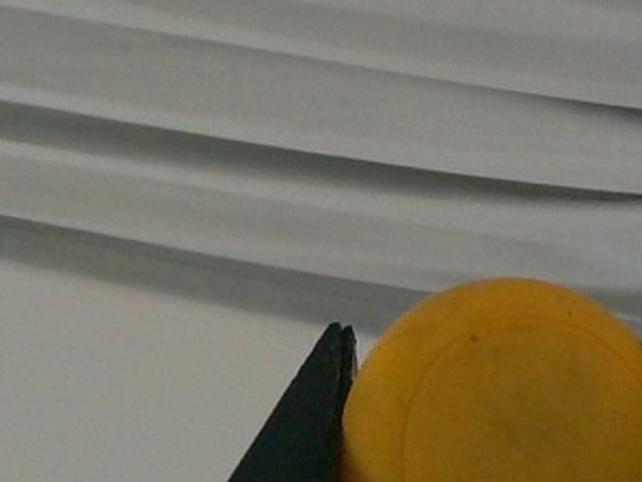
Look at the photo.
Tell me which of point column 584, row 148 and the round cap at column 517, row 463 sits nearer to the lens. Return JSON.
Answer:
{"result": "round cap at column 517, row 463"}
Looking at this photo, what's the depth of point column 165, row 195 (cm)? Return JSON.
Answer:
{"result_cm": 73.1}
If I'm looking through this camera, how far away is point column 145, row 215 (cm)? Return JSON.
Answer:
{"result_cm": 77.4}
